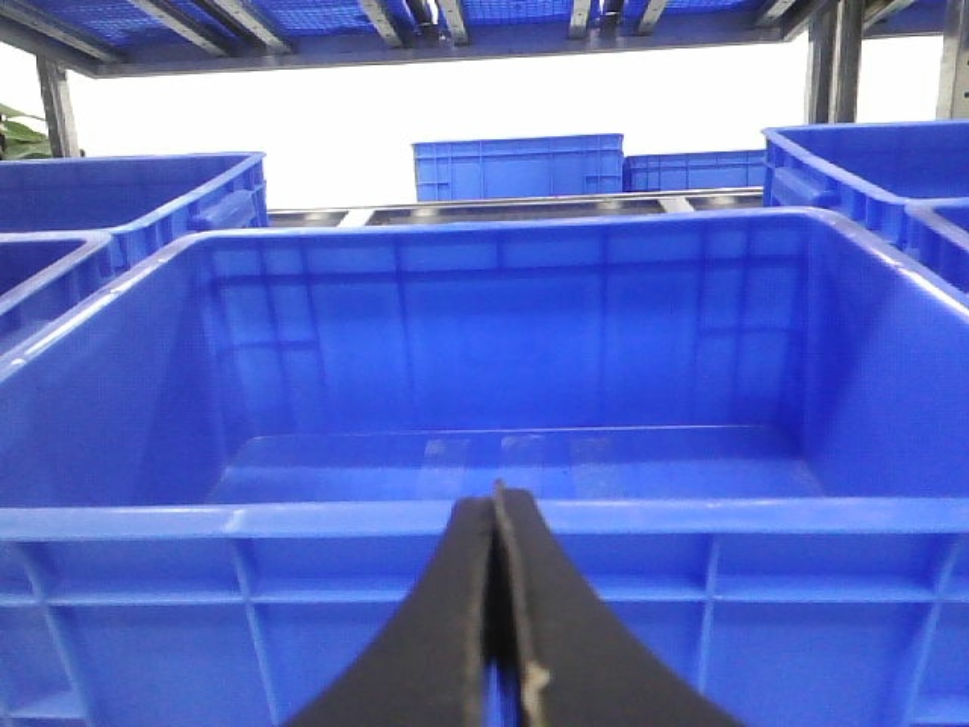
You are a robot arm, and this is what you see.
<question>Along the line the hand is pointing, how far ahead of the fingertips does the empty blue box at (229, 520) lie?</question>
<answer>Approximately 3.3 in.</answer>
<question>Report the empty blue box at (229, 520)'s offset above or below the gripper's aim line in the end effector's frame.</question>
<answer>2.0 in down.</answer>
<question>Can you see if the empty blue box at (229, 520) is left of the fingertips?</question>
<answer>Yes.</answer>
